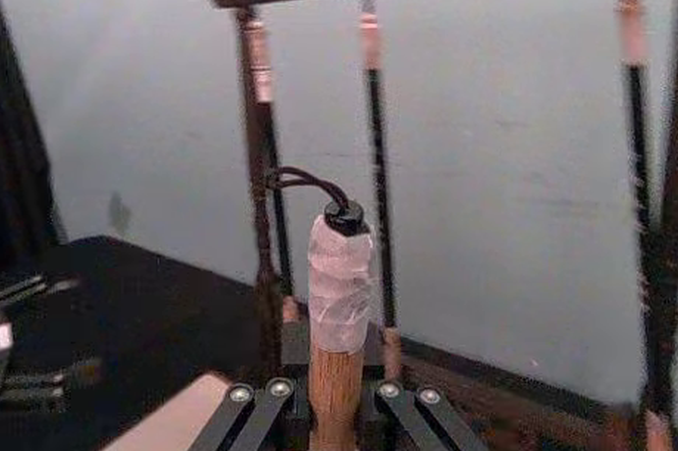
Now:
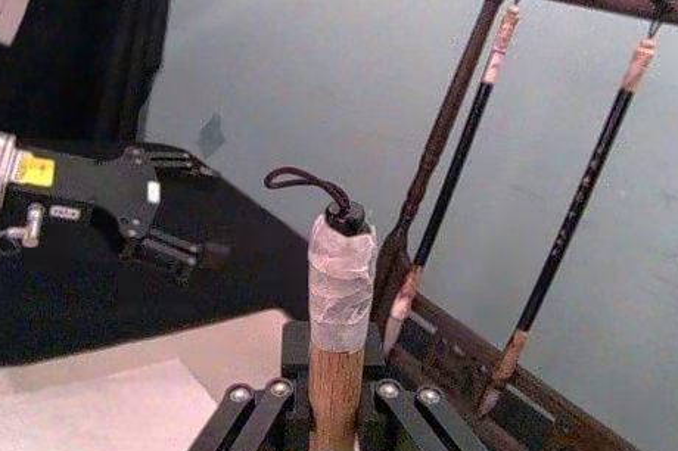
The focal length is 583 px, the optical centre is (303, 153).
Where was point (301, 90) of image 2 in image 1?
[172, 140]
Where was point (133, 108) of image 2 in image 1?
[42, 212]
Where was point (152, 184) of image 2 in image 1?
[1, 329]
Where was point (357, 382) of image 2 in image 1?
on the gripper
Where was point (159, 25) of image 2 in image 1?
[32, 124]
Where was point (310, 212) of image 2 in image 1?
[228, 252]
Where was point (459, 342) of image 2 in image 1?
hidden
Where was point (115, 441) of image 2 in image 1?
out of view
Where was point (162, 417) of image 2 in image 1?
out of view
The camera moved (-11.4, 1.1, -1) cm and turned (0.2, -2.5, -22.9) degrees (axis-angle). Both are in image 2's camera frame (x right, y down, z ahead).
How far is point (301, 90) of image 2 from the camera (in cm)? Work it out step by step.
Same point in image 1: (172, 140)
Lens distortion: small
With the camera's turn undone = (172, 140) rotated by (-0.2, 2.5, 22.9) degrees = (213, 98)
Parallax in x = 213 - 301 = -88 px
Pixels from centre = 213 - 303 = -90 px
Depth = (focal length · move right - pixels from centre · move ahead) / parallax = (583 · (-11.4) - (-90) · (-1)) / (-88) = (-6646.2 - 90) / (-88) = -6736.2 / (-88) = 76.5 cm
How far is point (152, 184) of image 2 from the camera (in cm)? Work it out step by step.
Same point in image 1: (1, 329)
Lens distortion: small
With the camera's turn undone = (1, 329) rotated by (-0.2, 2.5, 22.9) degrees = (-12, 204)
Parallax in x = -12 - 152 = -164 px
Pixels from centre = -12 - 303 = -315 px
Depth = (focal length · move right - pixels from centre · move ahead) / parallax = (583 · (-11.4) - (-315) · (-1)) / (-164) = (-6646.2 - 315) / (-164) = -6961.2 / (-164) = 42.4 cm
